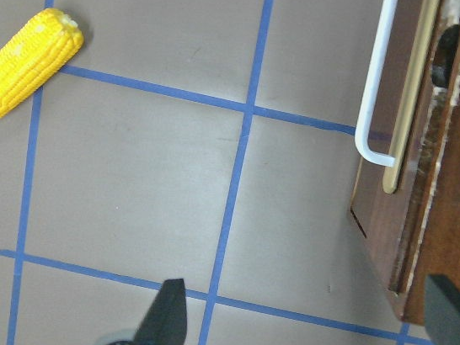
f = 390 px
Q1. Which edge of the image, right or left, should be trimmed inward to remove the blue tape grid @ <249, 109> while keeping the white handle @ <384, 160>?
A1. left

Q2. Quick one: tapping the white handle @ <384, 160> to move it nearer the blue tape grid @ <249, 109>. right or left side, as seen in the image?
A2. right

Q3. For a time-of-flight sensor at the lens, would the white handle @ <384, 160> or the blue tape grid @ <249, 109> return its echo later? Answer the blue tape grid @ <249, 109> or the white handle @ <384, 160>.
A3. the blue tape grid

